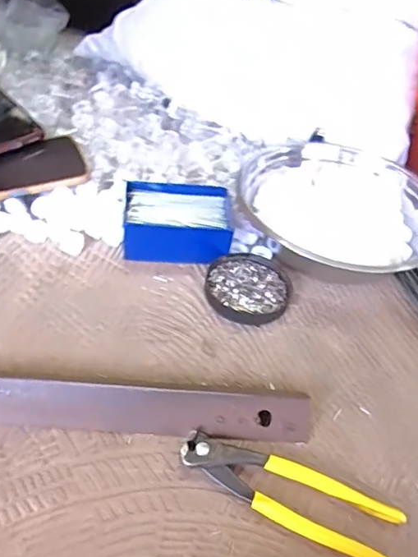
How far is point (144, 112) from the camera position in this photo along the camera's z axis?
0.703 m

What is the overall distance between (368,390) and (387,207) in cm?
26.1

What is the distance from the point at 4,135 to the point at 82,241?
15.8 centimetres

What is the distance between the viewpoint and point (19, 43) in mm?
803

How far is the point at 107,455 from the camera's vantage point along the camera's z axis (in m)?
0.368

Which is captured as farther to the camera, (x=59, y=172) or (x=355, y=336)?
(x=59, y=172)

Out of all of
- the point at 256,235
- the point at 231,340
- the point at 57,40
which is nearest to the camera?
the point at 231,340

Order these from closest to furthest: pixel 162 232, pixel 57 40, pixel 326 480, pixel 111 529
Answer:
pixel 111 529 < pixel 326 480 < pixel 162 232 < pixel 57 40

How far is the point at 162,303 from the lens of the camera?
48.7 cm

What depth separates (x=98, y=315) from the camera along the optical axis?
1.543 feet

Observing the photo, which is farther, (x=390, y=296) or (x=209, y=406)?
(x=390, y=296)

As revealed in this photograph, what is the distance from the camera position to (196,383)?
425mm

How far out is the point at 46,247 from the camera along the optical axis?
52.7 centimetres

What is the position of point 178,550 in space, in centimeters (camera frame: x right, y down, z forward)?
(-2.0, 18.3, 32.3)

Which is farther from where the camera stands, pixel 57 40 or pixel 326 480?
pixel 57 40

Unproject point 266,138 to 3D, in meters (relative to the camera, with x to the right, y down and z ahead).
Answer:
(0.077, -0.186, 0.703)

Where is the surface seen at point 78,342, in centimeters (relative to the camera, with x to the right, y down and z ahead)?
(-11.5, 5.7, 44.2)

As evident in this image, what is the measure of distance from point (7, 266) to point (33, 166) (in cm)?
14.6

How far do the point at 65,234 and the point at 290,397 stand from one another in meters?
0.290

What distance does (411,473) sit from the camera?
0.390 meters

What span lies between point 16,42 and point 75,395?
63.9 centimetres

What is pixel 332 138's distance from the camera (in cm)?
67.7

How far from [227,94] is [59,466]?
554 mm
